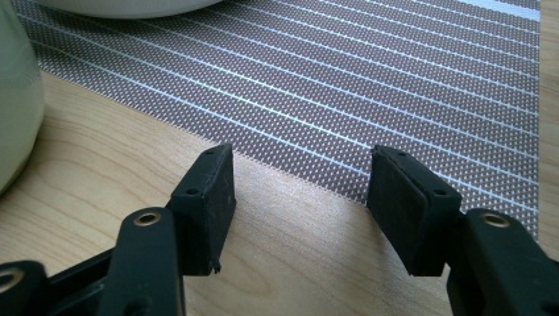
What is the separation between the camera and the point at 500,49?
0.153 m

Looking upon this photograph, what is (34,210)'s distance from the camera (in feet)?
0.344

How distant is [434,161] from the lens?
0.387ft

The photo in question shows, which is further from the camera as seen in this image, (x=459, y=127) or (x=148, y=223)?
(x=459, y=127)

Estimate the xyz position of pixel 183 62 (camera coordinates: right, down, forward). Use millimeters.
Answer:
(-48, -48, 144)

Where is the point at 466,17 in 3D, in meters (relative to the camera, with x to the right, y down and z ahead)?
(0.110, -0.082, 0.166)

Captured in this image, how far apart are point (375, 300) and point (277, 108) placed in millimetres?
85

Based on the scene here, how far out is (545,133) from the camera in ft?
0.412

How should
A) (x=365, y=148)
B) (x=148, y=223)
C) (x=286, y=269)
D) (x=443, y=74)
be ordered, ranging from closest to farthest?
(x=148, y=223) < (x=286, y=269) < (x=365, y=148) < (x=443, y=74)

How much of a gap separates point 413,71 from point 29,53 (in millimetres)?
160

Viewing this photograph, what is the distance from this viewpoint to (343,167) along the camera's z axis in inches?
4.56

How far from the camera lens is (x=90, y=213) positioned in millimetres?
104

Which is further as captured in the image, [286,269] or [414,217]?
[286,269]

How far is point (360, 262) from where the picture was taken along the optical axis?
98 mm

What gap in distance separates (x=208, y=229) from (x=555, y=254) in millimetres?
119

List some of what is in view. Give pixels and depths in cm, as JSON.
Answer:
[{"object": "bowls", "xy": [17, 99], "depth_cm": 9.1}]

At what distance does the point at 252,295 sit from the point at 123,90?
109 millimetres

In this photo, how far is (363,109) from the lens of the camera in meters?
0.131
